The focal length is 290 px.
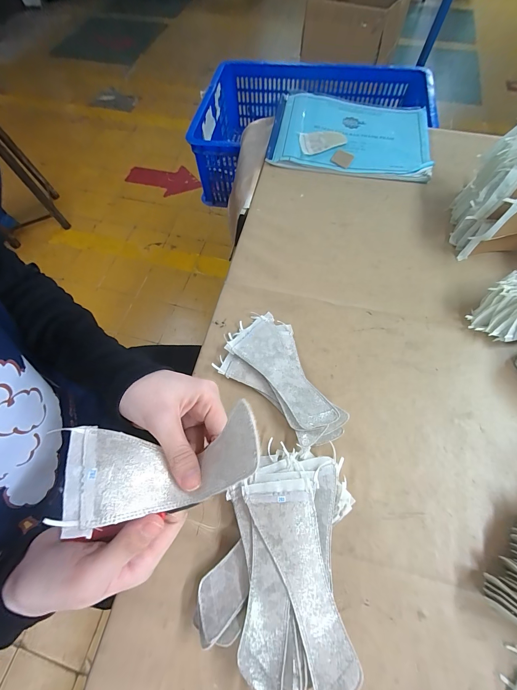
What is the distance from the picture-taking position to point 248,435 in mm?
181

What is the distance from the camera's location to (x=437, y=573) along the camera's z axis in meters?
0.279

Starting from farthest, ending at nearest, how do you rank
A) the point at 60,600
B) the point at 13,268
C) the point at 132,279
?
the point at 132,279 > the point at 13,268 > the point at 60,600

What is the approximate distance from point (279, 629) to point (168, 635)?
0.348 feet

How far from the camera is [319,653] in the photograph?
0.231 meters

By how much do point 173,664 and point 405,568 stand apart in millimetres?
227

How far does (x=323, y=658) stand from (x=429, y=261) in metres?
0.473

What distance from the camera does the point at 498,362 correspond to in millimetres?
365

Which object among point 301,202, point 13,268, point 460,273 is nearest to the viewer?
point 13,268

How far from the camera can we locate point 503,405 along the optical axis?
1.125 feet

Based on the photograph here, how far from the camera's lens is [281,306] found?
40.5 cm

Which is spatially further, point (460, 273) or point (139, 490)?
point (460, 273)

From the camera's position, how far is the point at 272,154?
51.4 centimetres

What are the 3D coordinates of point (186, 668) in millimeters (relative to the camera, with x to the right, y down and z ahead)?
(-63, 281, 251)

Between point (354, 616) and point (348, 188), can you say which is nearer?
point (354, 616)

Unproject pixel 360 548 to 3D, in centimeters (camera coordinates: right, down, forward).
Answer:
(10.2, 20.3, 28.8)

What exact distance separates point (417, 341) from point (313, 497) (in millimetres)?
239

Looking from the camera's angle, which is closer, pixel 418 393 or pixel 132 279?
pixel 418 393

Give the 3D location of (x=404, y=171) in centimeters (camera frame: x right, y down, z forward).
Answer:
(24.9, -29.6, 49.4)

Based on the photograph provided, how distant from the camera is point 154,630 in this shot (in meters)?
0.264

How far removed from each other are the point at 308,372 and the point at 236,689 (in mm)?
297

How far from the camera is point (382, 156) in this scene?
0.509 meters

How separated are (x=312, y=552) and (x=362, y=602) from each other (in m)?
0.077
